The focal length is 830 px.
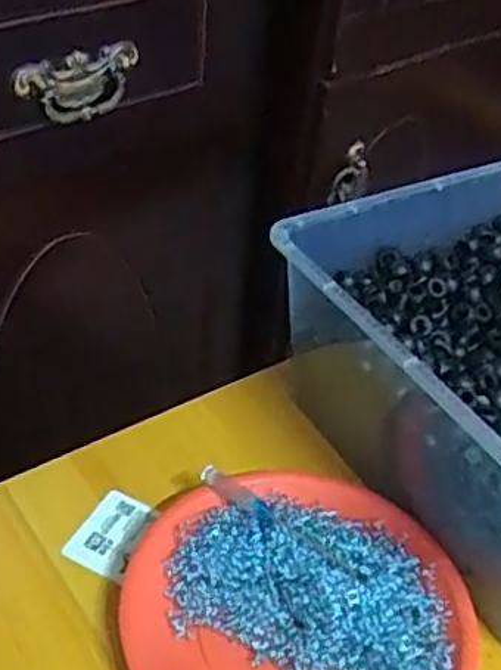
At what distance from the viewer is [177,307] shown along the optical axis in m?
0.738

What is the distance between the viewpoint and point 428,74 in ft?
2.485

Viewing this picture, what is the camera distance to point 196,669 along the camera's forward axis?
0.457 meters

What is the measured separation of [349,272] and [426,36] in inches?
9.92

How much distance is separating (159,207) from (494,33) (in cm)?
37.5

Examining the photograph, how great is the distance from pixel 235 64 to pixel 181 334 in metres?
0.247

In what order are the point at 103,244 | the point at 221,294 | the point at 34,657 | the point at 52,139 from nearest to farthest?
the point at 34,657 → the point at 52,139 → the point at 103,244 → the point at 221,294

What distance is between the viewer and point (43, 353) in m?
0.702

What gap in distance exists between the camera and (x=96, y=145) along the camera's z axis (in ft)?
1.907

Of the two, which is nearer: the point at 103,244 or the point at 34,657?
the point at 34,657

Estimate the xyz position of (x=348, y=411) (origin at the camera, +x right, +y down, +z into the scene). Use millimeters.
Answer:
(73, 57, 629)

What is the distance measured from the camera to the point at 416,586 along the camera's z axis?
1.600 ft

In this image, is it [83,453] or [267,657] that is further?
[83,453]

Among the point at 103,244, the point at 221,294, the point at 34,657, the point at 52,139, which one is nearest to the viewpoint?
the point at 34,657

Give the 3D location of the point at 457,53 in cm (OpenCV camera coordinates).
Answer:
(18.8, -25.5, 77.7)

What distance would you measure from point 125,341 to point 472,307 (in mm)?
300

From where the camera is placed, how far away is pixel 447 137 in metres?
0.835

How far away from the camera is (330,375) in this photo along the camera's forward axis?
64.0cm

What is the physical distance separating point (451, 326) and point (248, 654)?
0.265m

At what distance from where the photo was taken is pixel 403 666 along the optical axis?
1.477 ft

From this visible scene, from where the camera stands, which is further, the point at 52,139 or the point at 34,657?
the point at 52,139

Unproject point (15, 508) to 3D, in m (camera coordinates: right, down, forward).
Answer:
(-0.150, 0.110, 0.522)

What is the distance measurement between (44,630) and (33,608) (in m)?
0.016
